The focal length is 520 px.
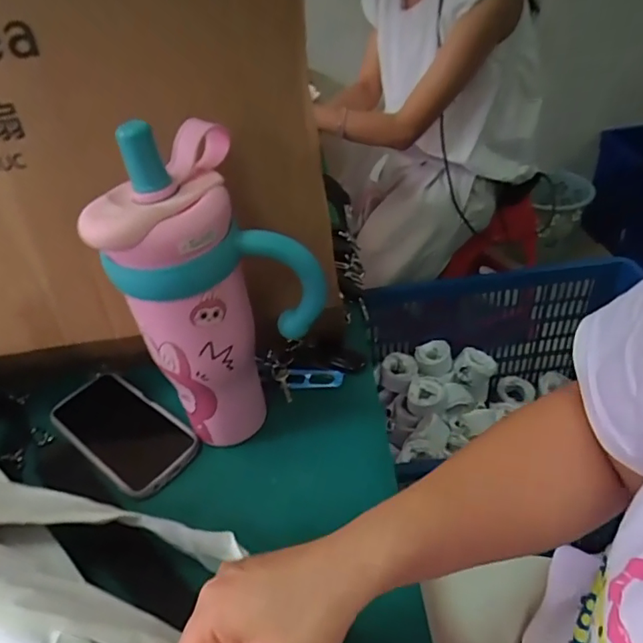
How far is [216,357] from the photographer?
42.5cm

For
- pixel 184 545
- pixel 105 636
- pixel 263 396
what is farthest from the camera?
pixel 263 396

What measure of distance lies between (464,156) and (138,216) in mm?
897

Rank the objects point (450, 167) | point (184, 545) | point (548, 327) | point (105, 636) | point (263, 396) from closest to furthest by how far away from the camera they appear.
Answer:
1. point (105, 636)
2. point (184, 545)
3. point (263, 396)
4. point (450, 167)
5. point (548, 327)

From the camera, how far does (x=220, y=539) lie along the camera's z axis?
396 millimetres

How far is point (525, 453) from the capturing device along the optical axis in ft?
1.08

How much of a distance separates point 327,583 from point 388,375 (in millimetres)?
949

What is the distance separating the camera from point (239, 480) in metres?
0.47

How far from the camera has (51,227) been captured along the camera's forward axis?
1.493 ft

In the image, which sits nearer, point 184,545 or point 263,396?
point 184,545

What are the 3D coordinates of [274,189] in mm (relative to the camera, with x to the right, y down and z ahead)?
(-42, -118, 460)

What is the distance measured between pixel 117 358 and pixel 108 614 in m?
0.30

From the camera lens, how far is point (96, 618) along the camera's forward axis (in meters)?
0.30

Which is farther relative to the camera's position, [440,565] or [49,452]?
[49,452]

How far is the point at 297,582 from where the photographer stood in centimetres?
26.2

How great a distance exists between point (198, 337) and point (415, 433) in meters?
0.81

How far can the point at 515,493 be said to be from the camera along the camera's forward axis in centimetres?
31.9

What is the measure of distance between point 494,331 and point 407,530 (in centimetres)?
114.9

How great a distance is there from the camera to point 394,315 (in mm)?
1239

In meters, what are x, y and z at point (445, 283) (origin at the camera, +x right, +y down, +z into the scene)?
(0.283, -0.086, 1.178)

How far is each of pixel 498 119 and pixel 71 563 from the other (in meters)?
1.02

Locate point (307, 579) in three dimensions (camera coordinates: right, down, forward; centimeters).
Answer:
(-0.7, 13.1, 26.2)

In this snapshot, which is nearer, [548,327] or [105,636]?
[105,636]
